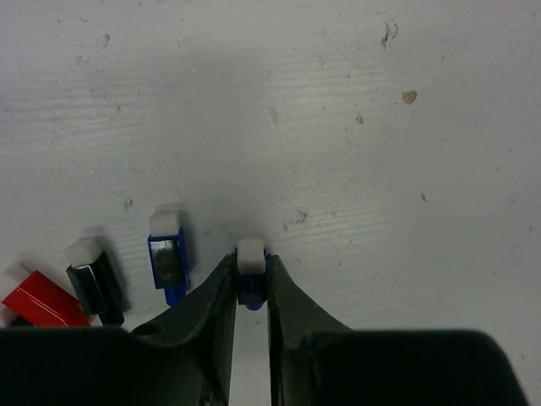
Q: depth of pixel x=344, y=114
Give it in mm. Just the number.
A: 139
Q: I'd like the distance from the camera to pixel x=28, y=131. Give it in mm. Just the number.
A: 124
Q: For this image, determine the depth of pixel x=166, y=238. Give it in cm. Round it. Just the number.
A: 13
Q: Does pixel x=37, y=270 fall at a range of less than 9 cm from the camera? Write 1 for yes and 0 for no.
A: 0
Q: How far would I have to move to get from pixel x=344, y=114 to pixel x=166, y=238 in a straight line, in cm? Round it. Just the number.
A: 9
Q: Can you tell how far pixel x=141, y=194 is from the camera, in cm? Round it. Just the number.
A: 14
